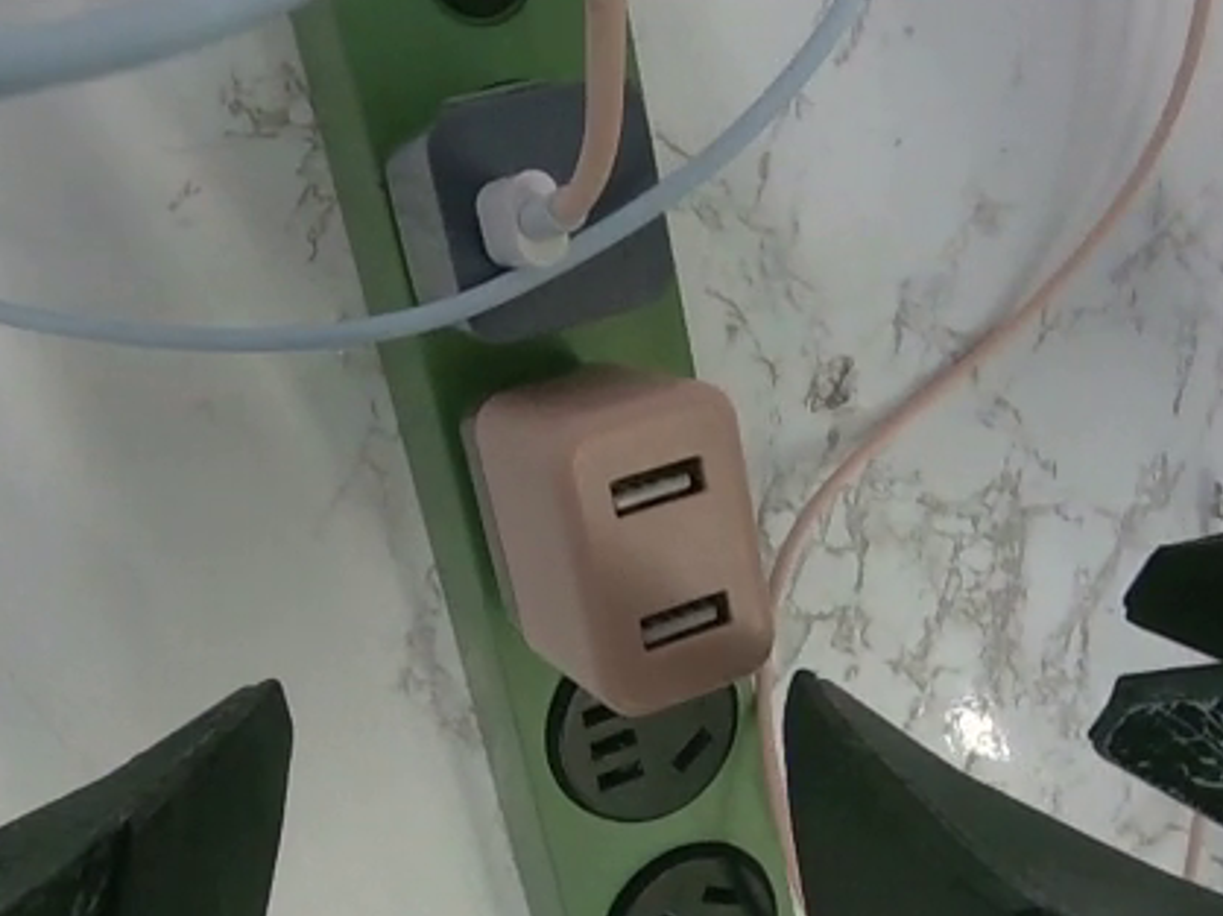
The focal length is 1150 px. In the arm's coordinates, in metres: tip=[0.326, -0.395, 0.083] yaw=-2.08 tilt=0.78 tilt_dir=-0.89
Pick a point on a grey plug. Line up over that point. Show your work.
Grey plug: pixel (525, 215)
Spot straight below the gripper: (408, 611)
Error right in the picture: about -0.003 m
Error up in the picture: about 0.061 m
Picture right, in the arm's axes = (cos(yaw), sin(yaw)) = (cos(-2.08), sin(-2.08)) = (-0.487, -0.873)
Picture up, in the arm's axes = (-sin(yaw), cos(yaw)) = (0.873, -0.487)
Move = error right * picture right + error up * picture up = -0.003 * (-0.487, -0.873) + 0.061 * (0.873, -0.487) = (0.055, -0.027) m
Goal = tip + move = (0.326, -0.395) + (0.055, -0.027) = (0.381, -0.422) m
Length of the move = sqrt(0.055^2 + (-0.027)^2) = 0.061 m
Lined up before moving (within 0.02 m)? 0.061 >= 0.02, so no
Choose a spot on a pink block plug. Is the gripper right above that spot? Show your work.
Pink block plug: pixel (624, 566)
Spot straight below the gripper: (408, 611)
Error right in the picture: about 0.009 m
Error up in the picture: about 0.020 m
Picture right, in the arm's axes = (cos(yaw), sin(yaw)) = (cos(-2.08), sin(-2.08)) = (-0.487, -0.873)
Picture up, in the arm's axes = (-sin(yaw), cos(yaw)) = (0.873, -0.487)
Move = error right * picture right + error up * picture up = 0.009 * (-0.487, -0.873) + 0.020 * (0.873, -0.487) = (0.013, -0.018) m
Goal = tip + move = (0.326, -0.395) + (0.013, -0.018) = (0.339, -0.413) m
Length of the move = sqrt(0.013^2 + (-0.018)^2) = 0.022 m
Lined up (within 0.02 m)? 0.022 >= 0.02, so no
